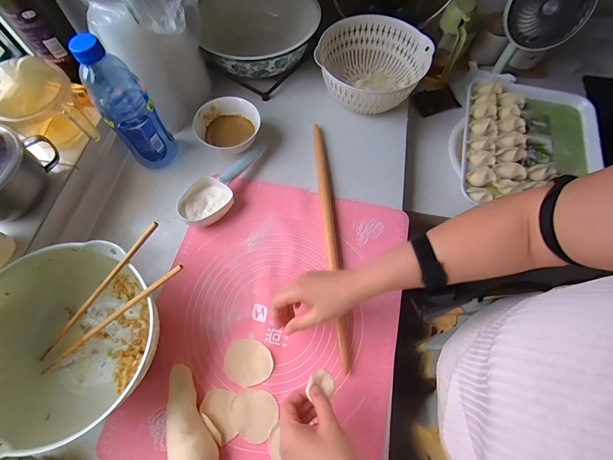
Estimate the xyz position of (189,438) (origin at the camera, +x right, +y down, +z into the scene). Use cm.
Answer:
(-15.7, 27.9, 39.6)

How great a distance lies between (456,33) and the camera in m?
0.678

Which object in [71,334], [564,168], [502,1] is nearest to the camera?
[71,334]

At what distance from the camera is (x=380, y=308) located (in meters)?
0.508

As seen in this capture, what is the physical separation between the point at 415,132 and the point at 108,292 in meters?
0.746

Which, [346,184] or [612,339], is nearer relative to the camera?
[612,339]

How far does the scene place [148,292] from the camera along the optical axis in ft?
1.316

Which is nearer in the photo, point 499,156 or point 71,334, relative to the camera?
point 71,334

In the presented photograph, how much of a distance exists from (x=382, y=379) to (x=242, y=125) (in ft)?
1.780

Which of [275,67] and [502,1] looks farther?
[502,1]

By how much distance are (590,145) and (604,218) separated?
0.607 m

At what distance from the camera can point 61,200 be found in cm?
53.2

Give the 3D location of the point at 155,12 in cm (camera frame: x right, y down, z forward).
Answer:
(-25.5, -36.6, 51.2)

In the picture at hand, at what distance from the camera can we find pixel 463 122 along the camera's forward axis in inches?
26.70

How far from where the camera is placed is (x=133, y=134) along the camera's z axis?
533mm

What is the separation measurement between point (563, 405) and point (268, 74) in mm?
713

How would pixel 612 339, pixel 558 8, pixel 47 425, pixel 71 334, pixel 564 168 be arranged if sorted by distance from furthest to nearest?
pixel 564 168, pixel 558 8, pixel 71 334, pixel 47 425, pixel 612 339

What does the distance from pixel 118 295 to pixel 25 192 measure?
22.0 cm

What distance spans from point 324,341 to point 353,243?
7.20 inches

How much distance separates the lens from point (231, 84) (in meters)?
0.724

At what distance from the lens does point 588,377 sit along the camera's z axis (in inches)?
6.74

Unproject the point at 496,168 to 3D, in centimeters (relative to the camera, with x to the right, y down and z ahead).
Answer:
(38.0, -12.2, 62.0)

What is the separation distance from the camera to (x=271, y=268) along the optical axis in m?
0.530
